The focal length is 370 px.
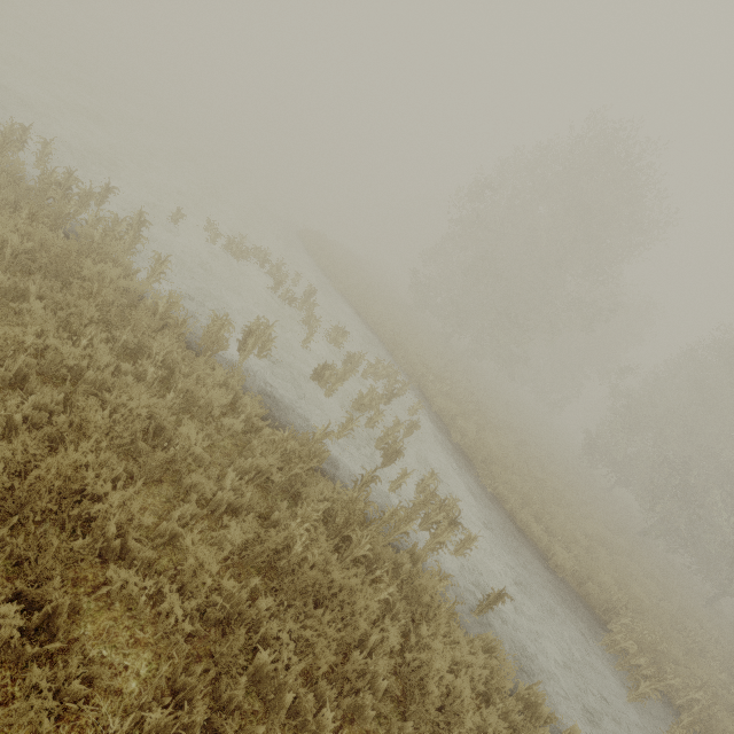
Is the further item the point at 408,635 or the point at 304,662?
the point at 408,635

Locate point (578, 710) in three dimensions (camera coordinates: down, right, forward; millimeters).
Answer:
(6091, 3752, 6508)

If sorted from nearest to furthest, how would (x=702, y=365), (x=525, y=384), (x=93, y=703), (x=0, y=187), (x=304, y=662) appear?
(x=93, y=703) → (x=304, y=662) → (x=0, y=187) → (x=702, y=365) → (x=525, y=384)

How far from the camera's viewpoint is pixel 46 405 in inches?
153

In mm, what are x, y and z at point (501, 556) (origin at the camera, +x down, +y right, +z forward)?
(4691, 3331, 9070)

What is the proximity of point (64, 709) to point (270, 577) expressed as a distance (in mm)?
2034

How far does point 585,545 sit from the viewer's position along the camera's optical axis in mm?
12805

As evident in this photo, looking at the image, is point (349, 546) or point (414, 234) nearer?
point (349, 546)

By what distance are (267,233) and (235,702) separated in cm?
2049

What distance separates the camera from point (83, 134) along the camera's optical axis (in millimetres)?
12812

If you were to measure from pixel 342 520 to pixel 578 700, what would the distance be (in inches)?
240

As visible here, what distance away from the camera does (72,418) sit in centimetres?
391

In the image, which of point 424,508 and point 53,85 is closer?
point 424,508

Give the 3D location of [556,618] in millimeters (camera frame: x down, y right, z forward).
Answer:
(5836, 4400, 8508)

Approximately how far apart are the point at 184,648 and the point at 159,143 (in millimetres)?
24416

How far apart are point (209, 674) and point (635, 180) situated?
28.1 m

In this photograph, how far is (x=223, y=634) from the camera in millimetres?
3537

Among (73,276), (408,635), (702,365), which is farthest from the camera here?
(702,365)

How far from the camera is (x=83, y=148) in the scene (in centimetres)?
1170

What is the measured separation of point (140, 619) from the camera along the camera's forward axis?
320 centimetres

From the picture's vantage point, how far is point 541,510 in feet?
40.1
